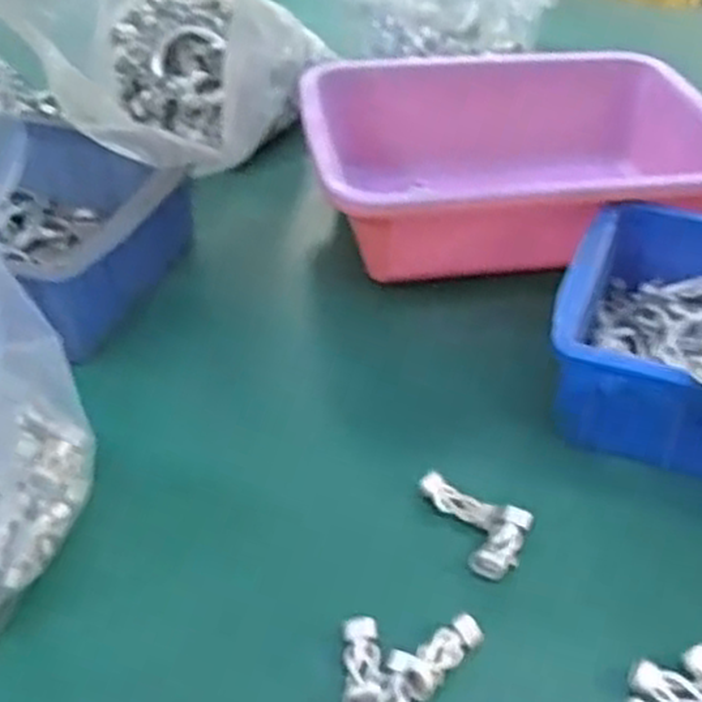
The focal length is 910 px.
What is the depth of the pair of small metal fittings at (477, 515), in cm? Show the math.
Endpoints: (418, 483), (529, 531)
Actual span ≈ 6.2 cm
Span in the image = √((529 - 418)² + (531 - 483)²) = 121 px
Depth = focal length · actual span / span in the image = 910 · 6.2 / 121 = 46.6 cm
